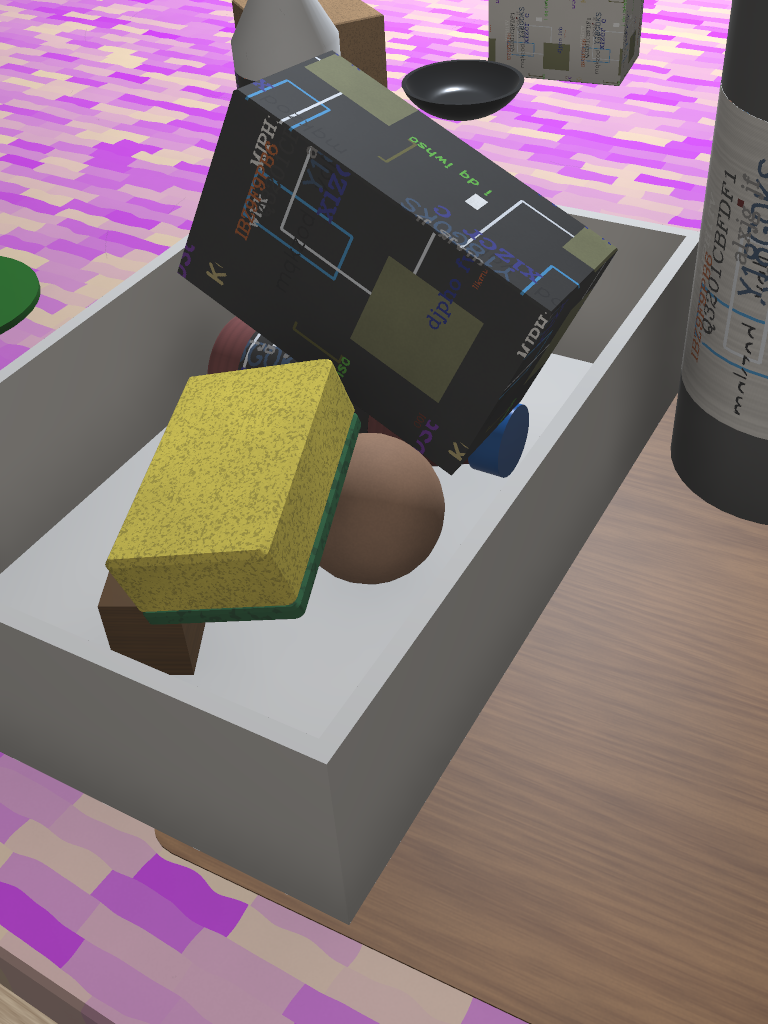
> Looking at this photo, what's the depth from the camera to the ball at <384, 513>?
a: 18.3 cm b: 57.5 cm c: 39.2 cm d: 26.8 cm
c
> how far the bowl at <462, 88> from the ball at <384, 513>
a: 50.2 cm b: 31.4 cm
a
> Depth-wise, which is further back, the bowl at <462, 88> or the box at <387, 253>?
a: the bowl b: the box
a
